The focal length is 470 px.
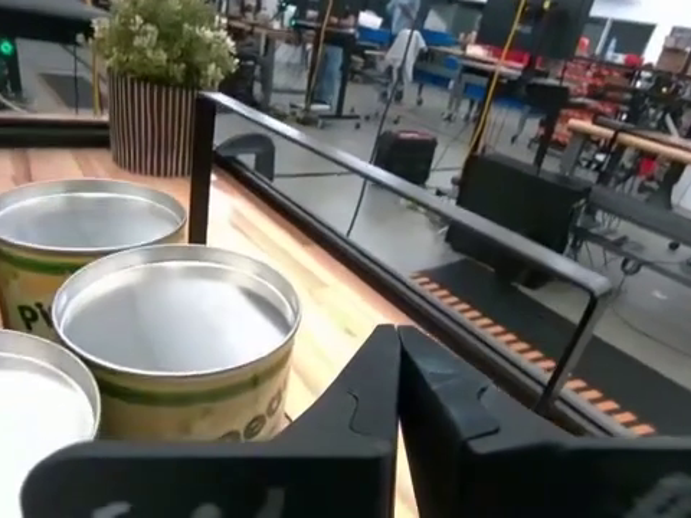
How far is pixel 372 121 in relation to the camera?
16.879ft

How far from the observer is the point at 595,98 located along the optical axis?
107.85 inches

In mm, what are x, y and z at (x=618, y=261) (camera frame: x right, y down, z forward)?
(1727, 14, 2881)

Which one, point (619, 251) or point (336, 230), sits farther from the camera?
point (619, 251)

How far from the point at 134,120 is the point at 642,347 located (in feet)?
7.80

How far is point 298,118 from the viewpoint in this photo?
4.71 meters

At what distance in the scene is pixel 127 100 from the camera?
0.56 metres

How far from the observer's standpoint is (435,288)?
2.27m

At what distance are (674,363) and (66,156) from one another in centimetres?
245.6

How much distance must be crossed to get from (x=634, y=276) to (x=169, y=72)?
309.8cm

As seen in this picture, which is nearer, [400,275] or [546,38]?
[400,275]

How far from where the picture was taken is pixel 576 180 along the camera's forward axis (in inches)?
93.93

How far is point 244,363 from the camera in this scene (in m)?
0.12

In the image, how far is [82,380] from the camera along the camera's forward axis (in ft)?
0.35

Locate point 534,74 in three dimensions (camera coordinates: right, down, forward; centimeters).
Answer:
(111.2, -108.4, 269.0)

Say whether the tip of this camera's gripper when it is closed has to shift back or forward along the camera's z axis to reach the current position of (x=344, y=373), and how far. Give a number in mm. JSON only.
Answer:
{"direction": "back", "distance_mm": 31}

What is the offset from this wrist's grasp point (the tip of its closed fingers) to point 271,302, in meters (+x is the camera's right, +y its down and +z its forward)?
(-0.037, -0.005, 0.039)

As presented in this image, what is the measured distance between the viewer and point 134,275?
0.483ft

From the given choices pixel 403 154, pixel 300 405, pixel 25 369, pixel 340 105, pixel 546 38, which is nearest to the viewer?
pixel 25 369

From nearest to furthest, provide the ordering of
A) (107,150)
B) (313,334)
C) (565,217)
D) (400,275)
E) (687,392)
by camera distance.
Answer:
(313,334)
(400,275)
(107,150)
(687,392)
(565,217)

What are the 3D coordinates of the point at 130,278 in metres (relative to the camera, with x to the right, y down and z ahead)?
(-0.066, 0.006, 0.145)

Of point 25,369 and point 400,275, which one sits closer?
point 25,369

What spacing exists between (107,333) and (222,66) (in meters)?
0.54

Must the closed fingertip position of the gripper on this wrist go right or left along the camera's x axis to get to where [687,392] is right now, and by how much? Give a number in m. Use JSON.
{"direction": "right", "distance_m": 1.430}

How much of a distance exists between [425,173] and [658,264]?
1780 millimetres

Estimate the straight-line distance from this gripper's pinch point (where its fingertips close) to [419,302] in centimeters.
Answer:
31.7

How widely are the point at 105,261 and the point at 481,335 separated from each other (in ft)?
1.04
